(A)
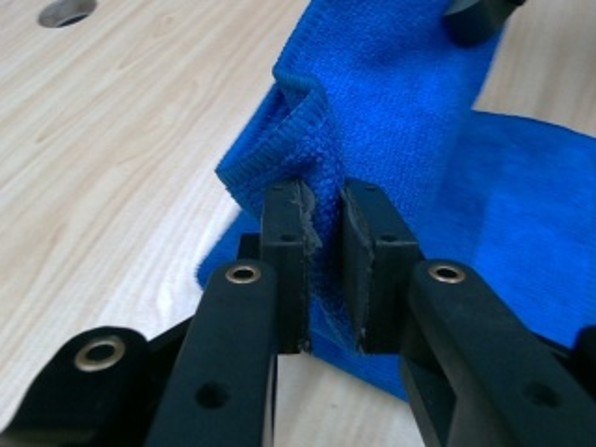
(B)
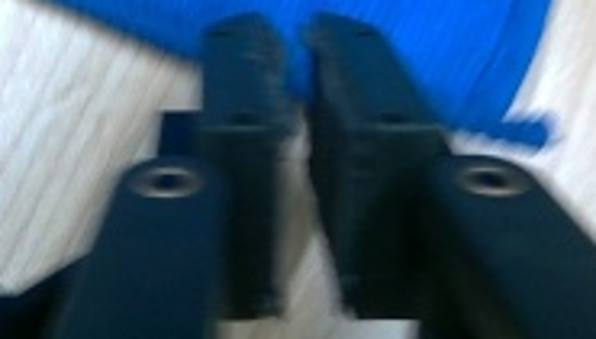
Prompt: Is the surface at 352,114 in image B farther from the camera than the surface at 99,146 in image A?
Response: No.

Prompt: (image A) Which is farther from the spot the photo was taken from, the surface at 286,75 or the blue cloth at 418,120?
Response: blue cloth at 418,120

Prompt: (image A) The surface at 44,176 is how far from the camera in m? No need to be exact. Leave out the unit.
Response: 0.23

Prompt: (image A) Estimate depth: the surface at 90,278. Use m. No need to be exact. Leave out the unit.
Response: 0.19

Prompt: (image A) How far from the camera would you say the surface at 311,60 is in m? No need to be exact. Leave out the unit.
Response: 0.13

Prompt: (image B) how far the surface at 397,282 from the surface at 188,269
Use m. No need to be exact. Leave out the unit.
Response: 0.03

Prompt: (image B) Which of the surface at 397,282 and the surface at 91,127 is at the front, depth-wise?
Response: surface at 397,282

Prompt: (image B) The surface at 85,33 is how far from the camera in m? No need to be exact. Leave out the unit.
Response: 0.12

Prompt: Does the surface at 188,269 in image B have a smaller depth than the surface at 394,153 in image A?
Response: Yes.

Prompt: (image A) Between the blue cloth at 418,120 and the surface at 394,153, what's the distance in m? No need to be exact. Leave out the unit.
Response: 0.02

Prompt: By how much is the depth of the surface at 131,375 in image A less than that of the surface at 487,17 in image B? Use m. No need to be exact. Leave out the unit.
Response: 0.06

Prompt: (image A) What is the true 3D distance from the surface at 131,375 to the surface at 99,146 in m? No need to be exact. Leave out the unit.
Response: 0.21

